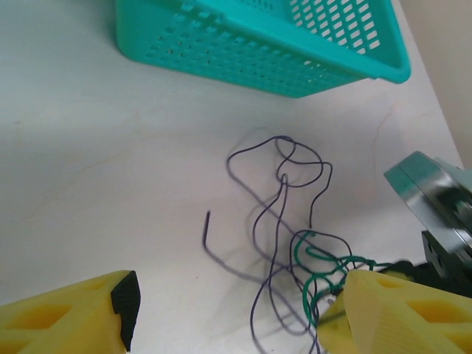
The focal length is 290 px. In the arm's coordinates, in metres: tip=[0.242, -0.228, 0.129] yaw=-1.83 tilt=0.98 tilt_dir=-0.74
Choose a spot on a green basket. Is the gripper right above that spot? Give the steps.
Green basket: at (293, 48)
Where the gripper would land: (138, 289)
Gap right in the picture ≈ 0.045 m
Gap up in the picture ≈ 0.132 m
Picture right, in the arm's axes = (cos(yaw), sin(yaw)) = (cos(-1.83), sin(-1.83)) = (-0.256, -0.967)
Picture up, in the arm's axes = (-sin(yaw), cos(yaw)) = (0.967, -0.256)
Move = gap right × picture right + gap up × picture up = 0.045 × (-0.256, -0.967) + 0.132 × (0.967, -0.256) = (0.116, -0.077) m
New position = tip + move = (0.242, -0.228) + (0.116, -0.077) = (0.358, -0.305) m
Distance to move = √(0.116² + (-0.077)²) = 0.139 m
Lined up (within 0.02 m)? 0.139 ≥ 0.02, so no
